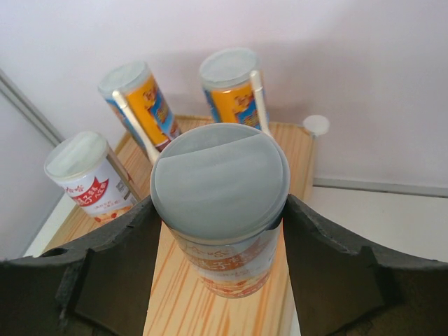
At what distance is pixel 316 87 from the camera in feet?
1.647

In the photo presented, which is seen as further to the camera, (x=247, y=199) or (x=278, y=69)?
(x=278, y=69)

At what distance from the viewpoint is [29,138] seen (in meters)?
0.767

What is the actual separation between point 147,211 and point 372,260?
8.6 centimetres

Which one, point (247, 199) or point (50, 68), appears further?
point (50, 68)

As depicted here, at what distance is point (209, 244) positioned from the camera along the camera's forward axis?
11.6 centimetres

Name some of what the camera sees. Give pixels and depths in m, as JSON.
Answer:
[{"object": "short white-red can", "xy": [220, 184], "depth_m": 0.121}, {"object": "tall cylinder", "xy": [234, 87], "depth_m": 0.267}]

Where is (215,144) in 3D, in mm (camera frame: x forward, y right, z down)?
(134, -5, -11)

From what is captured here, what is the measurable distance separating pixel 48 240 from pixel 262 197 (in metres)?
0.808

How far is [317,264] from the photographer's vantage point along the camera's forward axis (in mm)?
93

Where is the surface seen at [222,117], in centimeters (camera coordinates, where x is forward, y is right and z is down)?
(30.2, -0.4, -5.5)

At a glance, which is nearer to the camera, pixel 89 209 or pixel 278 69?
pixel 89 209

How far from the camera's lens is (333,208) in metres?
0.645

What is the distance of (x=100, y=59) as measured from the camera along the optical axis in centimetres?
56.3

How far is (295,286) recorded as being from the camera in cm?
12.0

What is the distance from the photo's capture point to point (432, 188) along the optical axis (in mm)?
635

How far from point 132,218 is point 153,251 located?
27mm

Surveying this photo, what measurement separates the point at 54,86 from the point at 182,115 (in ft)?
1.351
